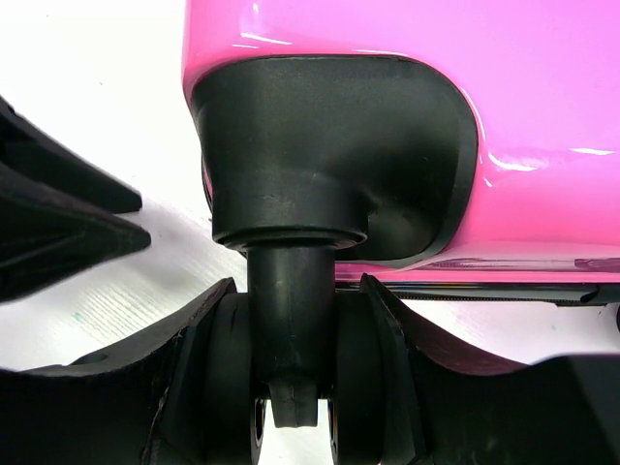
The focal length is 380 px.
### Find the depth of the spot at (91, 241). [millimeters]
203

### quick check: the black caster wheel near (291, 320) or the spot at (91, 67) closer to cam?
black caster wheel near (291, 320)

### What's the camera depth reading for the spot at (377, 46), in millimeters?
97

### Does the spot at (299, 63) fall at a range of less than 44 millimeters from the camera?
nope

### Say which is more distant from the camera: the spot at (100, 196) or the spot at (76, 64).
spot at (76, 64)

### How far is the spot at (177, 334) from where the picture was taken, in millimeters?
87

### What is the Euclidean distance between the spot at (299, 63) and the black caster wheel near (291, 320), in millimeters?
64

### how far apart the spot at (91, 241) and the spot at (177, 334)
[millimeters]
146

